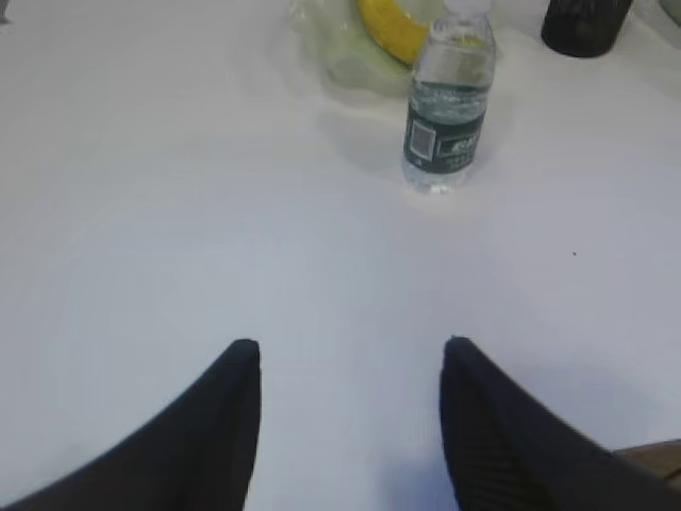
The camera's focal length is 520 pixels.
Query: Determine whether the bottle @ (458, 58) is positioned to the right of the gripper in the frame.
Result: yes
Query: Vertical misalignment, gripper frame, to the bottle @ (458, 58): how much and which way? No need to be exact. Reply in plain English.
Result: Offset is 6 cm up.
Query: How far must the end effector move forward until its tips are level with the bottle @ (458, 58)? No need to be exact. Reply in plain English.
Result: Roughly 27 cm ahead of the tips.
